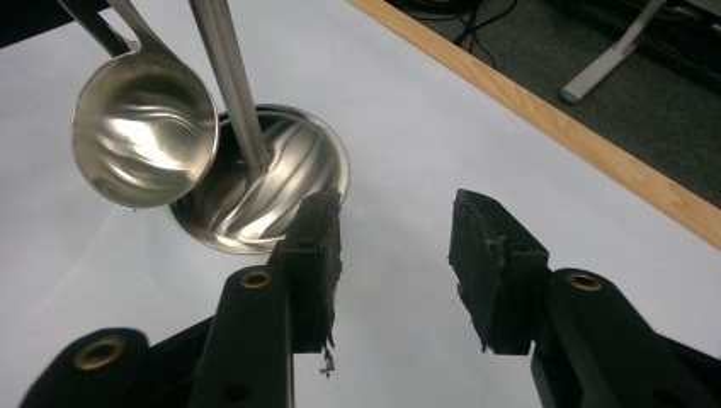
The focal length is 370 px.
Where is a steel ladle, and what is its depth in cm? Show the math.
Location: (140, 135)
Edge pixels: (120, 202), (172, 53)
Size in pixels = √((172 − 120)² + (202 − 53)²) = 158 px
Actual size ≈ 7.4 cm
Depth = focal length × actual size / size in pixels = 370 × 7.4 / 158 = 17.3 cm
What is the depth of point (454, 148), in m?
0.335
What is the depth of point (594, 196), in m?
0.318
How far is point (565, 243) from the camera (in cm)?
29.4
